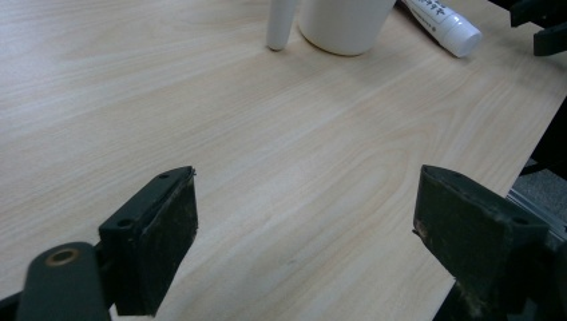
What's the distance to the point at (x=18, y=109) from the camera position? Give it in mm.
150 millimeters
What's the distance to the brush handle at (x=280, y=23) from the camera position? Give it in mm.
207 millimeters
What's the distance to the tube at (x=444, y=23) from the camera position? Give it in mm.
279 millimeters
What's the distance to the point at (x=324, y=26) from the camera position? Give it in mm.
225 millimeters
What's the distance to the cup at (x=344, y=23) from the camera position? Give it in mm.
219 millimeters
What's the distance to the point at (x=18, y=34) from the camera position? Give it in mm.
183 millimeters
